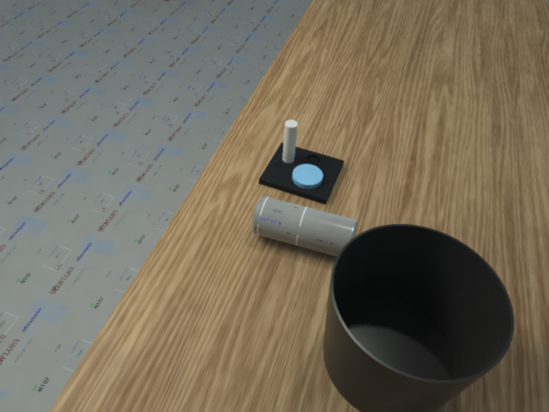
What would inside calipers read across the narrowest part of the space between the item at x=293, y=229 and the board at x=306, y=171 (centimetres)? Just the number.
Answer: 5
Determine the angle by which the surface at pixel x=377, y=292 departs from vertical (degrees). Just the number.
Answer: 4
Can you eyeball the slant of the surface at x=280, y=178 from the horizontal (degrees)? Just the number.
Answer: 0
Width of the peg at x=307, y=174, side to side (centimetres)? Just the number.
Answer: 5
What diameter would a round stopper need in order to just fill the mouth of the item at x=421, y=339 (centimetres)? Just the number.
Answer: 16
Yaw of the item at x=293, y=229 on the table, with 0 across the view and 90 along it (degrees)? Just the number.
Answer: 17
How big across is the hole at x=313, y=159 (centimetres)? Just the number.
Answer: 2
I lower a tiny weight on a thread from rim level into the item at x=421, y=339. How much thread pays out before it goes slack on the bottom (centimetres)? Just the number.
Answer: 13
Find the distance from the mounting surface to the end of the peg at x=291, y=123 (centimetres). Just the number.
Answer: 7
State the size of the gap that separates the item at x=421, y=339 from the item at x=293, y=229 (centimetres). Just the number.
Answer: 5
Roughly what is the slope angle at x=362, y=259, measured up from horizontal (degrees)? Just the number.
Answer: 86
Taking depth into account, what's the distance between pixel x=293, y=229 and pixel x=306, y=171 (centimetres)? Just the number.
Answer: 14
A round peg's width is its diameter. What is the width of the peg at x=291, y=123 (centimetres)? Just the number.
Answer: 2
